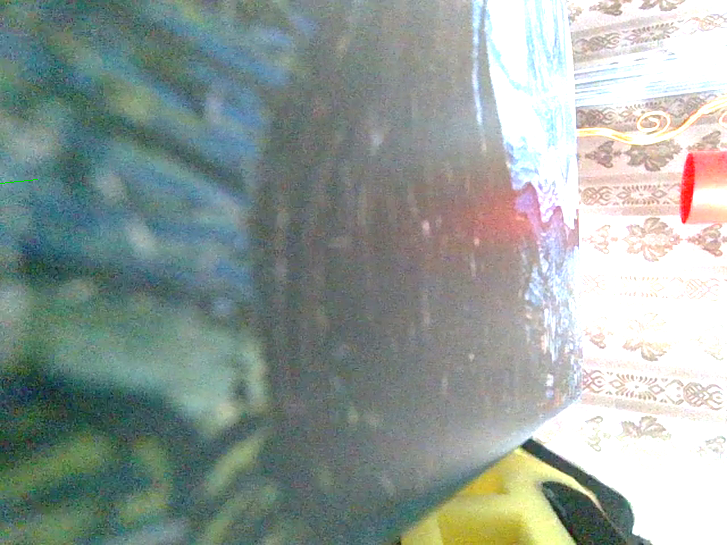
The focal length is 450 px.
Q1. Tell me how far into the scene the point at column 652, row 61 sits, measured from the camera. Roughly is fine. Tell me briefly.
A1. That's 26 in.

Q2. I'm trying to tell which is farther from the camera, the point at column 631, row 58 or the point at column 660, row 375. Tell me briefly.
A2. The point at column 631, row 58 is the more distant one.

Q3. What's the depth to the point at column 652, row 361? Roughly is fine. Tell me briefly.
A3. Close to 23 in.

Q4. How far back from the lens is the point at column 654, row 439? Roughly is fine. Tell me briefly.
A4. Maybe 22 in.

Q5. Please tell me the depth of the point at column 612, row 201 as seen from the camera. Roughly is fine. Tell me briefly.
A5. Estimated at 27 in.

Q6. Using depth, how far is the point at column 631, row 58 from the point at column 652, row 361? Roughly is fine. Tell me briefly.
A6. Looks like 18 in.

